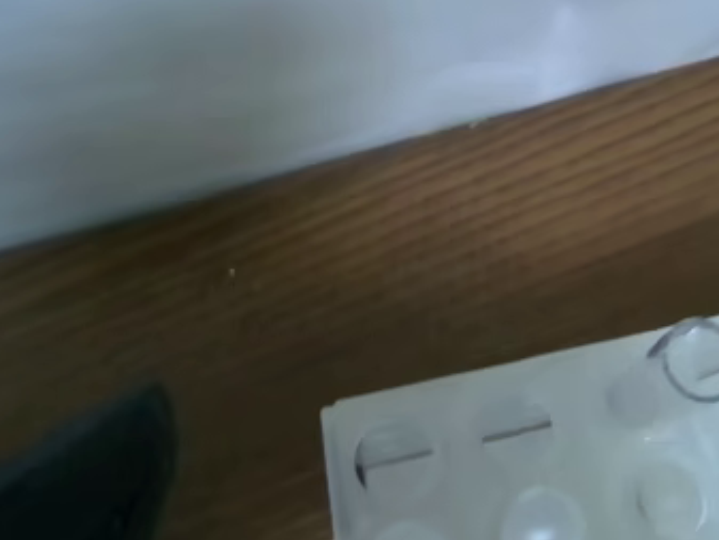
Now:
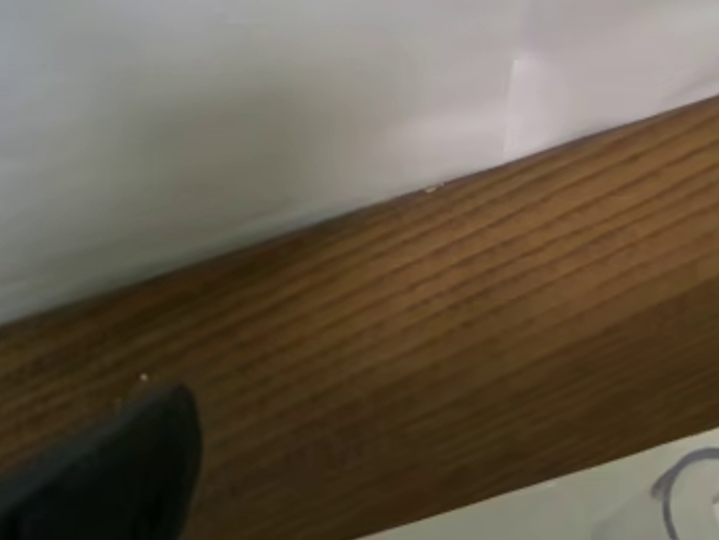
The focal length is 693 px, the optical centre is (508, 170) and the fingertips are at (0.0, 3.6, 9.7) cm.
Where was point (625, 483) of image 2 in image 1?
[630, 353]
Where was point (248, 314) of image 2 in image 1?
[317, 224]
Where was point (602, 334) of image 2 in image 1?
[616, 255]
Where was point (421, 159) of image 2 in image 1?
[464, 99]
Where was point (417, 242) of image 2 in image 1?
[460, 170]
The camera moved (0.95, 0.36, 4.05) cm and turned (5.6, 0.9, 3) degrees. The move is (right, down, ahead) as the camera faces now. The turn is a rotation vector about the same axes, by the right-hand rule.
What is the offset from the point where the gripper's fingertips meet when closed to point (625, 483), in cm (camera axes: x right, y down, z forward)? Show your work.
In image 1: (630, 353)
Lens distortion: small
Corrected for the turn = (630, 353) rotated by (-5.6, -0.9, -3) degrees = (634, 420)
Shift in y = 420 − 483 = -63 px
Pixels from centre = 420 − 170 = 250 px
Depth = (focal length × move down − pixels from centre × move ahead) / shift = (693 × 0.36 − 250 × 4.05) / (-63) = (249.48 − 1012.5) / (-63) = -763.02 / (-63) = 12.1 cm
Right of the camera = (x − centre x) × depth / focal length = (625 − 508) × 12.1 / 693 = 2.0 cm
Down from the camera = (y − centre y) × depth / focal length = (483 − 170) × 12.1 / 693 = 5.5 cm
From the fingertips = (right, down, depth) − fingertips = (2.0, 5.5, 12.1) − (0.0, 3.6, 9.7) = (2.0, 1.9, 2.4) cm
If I closed now, would that point be between the fingertips? no
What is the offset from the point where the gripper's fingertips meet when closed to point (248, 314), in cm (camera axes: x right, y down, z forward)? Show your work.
In image 1: (317, 224)
Lens distortion: small
Corrected for the turn = (317, 224) rotated by (-5.6, -0.9, -3) degrees = (308, 304)
Shift in x = 308 − 248 = 60 px
Pixels from centre = 308 − 508 = -200 px
Depth = (focal length × move right − pixels from centre × move ahead) / shift = (693 × 0.95 − (-200) × 4.05) / 60 = (658.35 − (-810)) / 60 = 1468.35 / 60 = 24.5 cm
Right of the camera = (x − centre x) × depth / focal length = (248 − 508) × 24.5 / 693 = -9.2 cm
Down from the camera = (y − centre y) × depth / focal length = (314 − 170) × 24.5 / 693 = 5.1 cm
From the fingertips = (right, down, depth) − fingertips = (-9.2, 5.1, 24.5) − (0.0, 3.6, 9.7) = (-9.2, 1.5, 14.8) cm
If I closed now, would that point be between the fingertips? no
